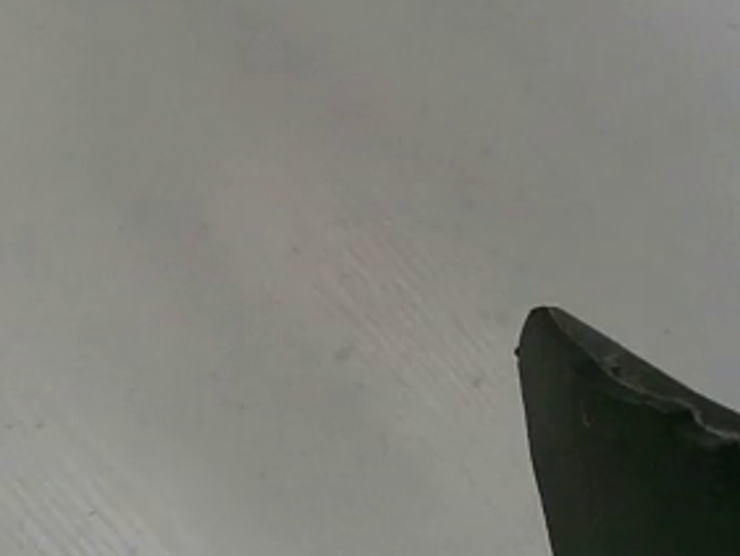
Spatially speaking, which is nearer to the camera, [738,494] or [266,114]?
[738,494]

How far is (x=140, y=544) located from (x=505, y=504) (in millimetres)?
123

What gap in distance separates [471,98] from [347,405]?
0.379 feet

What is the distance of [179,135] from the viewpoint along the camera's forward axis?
356mm

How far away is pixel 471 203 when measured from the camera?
14.22 inches

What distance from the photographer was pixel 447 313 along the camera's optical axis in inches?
14.10

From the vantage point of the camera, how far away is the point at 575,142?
1.197 feet

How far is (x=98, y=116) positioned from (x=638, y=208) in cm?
19.2

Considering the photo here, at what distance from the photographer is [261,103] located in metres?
0.359

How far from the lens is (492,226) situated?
361 mm

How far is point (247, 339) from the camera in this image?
1.159 feet

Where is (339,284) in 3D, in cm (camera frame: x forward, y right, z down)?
(35.7, -1.1, 0.2)

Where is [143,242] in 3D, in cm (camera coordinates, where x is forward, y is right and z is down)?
(35.3, -7.9, -1.2)

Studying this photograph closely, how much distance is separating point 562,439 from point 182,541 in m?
0.242

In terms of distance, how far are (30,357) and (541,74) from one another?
0.671ft

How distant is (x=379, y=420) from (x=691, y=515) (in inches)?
10.42

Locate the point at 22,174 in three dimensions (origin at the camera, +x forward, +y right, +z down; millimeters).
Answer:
(352, -123, -36)

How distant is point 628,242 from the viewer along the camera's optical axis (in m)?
0.364

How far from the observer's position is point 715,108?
369 mm
